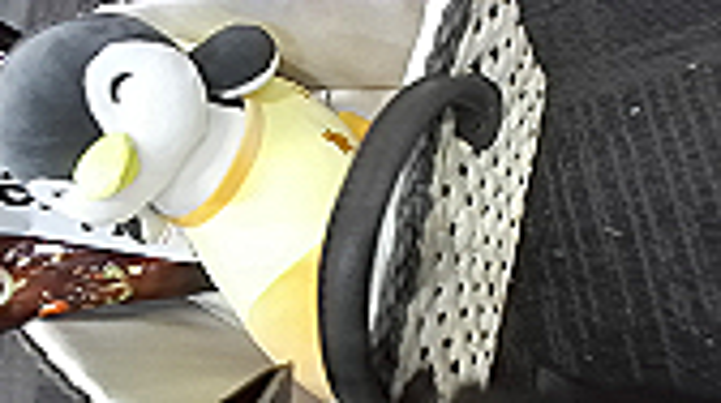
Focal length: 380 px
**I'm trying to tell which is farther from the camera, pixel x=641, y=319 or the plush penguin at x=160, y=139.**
That would be pixel x=641, y=319.

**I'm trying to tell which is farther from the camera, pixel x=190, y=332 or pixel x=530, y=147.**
That would be pixel x=190, y=332.

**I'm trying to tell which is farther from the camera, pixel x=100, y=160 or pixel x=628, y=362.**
That would be pixel x=628, y=362.

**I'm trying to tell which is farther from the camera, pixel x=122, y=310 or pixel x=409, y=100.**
That would be pixel x=122, y=310.

